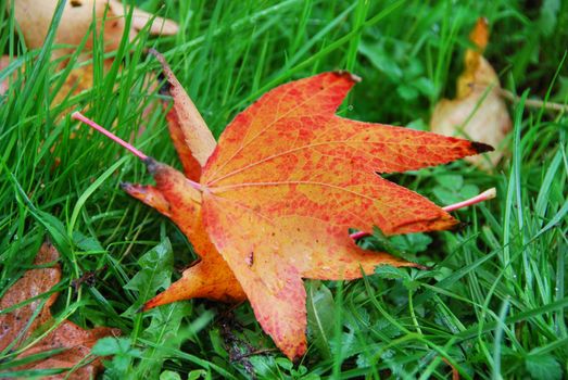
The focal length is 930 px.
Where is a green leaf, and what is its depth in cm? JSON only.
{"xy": [152, 274], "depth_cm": 29.9}
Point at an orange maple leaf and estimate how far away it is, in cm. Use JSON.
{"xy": [292, 201], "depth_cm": 29.3}
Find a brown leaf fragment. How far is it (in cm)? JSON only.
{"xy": [476, 103], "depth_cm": 39.3}
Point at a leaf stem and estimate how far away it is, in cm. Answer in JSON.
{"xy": [446, 209], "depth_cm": 30.8}
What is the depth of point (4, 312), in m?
0.29
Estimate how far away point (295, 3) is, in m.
0.38
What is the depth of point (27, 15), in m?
0.35
